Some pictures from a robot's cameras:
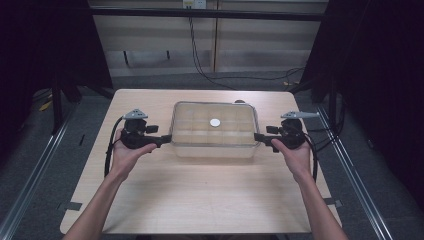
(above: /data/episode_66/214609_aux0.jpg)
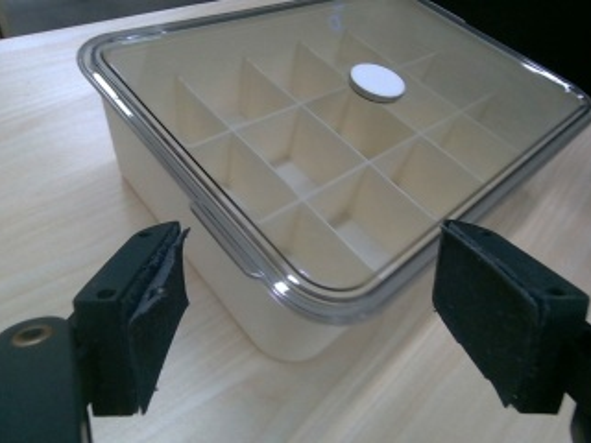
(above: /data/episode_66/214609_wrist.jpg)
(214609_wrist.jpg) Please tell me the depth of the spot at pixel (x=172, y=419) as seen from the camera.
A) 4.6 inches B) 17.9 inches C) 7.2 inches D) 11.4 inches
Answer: C
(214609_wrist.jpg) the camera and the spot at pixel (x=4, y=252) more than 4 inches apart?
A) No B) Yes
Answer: B
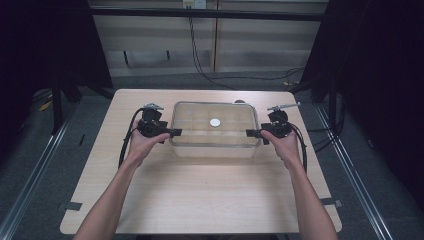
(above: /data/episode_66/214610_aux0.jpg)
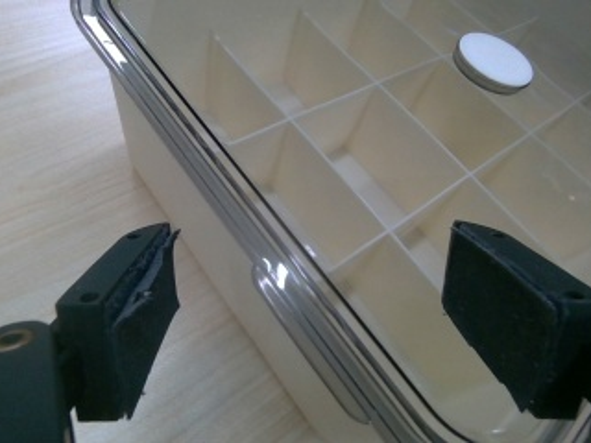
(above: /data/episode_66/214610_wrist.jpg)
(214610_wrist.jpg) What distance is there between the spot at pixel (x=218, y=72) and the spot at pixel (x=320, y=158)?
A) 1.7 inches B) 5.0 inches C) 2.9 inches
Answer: C
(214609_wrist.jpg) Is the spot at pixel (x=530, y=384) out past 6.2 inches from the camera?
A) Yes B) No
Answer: B
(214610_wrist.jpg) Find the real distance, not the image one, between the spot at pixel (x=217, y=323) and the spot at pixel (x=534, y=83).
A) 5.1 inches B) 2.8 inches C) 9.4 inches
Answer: C
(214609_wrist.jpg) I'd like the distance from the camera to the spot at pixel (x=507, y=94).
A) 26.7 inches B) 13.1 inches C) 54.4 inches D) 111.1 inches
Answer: B
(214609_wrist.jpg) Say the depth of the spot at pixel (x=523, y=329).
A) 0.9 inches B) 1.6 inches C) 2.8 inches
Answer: C
